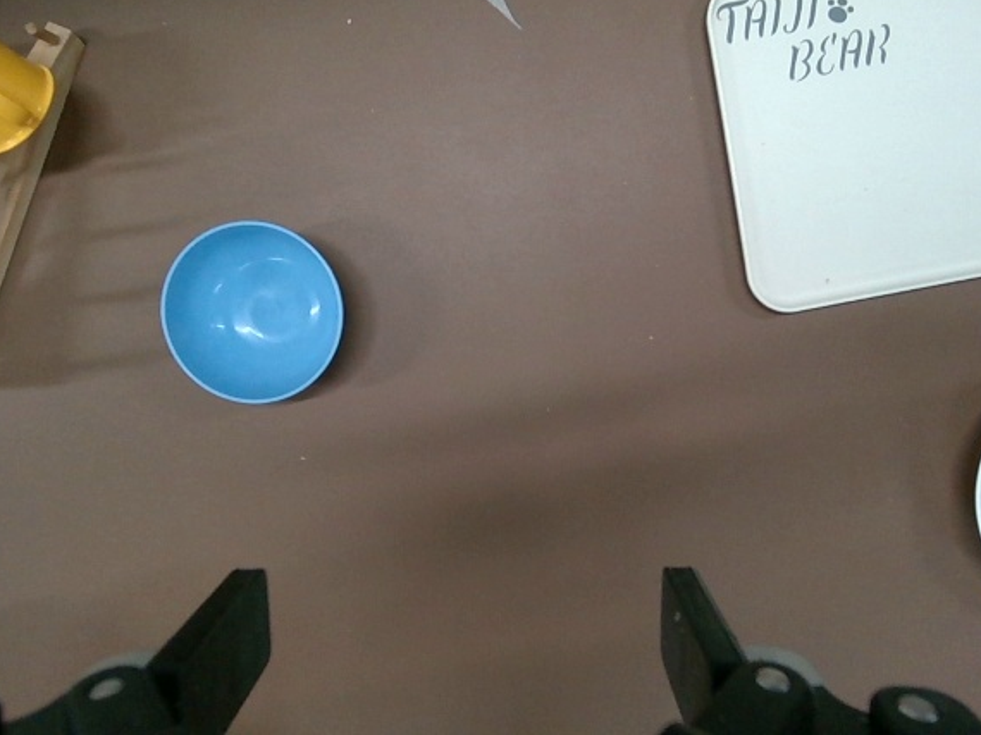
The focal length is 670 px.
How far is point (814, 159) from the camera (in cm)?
52.4
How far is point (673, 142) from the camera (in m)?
0.524
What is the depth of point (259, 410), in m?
0.542
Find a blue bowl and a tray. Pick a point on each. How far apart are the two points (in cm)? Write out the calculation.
Blue bowl: at (250, 300), depth ≈ 52.3 cm
Tray: at (885, 76), depth ≈ 51.8 cm
Difference in the image plane ≈ 52.8 cm
Depth difference = 52.3 − 51.8 = 0.5 cm
Straight-line distance = √(difference in the image plane² + depth difference²) = √(52.8² + 0.5²) = 52.8 cm
